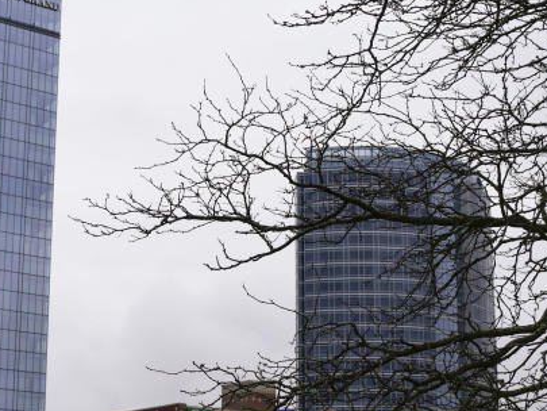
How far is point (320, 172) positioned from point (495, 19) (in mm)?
1593

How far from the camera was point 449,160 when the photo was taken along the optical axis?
25.9 ft

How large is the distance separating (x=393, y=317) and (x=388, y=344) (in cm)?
82

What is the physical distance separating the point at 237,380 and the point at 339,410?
6.65ft

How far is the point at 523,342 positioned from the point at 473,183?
150cm

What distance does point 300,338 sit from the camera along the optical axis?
9.05 meters

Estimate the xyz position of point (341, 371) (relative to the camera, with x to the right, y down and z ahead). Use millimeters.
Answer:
(521, 1278, 8591)

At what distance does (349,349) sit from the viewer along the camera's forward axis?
813cm

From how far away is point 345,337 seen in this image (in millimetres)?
8457

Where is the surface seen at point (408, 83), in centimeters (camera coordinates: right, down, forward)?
(96, -87, 815)

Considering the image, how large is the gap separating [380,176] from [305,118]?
72 centimetres

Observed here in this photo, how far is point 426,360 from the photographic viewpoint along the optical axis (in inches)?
405

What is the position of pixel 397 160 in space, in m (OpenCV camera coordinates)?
(0.96, -0.34, 8.81)

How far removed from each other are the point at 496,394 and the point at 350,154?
7.18 feet

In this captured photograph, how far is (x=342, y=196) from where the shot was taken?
307 inches

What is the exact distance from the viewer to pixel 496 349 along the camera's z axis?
8568 millimetres

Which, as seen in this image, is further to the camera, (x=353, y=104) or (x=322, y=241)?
(x=322, y=241)

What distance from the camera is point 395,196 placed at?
817cm

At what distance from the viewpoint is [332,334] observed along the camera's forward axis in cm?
894
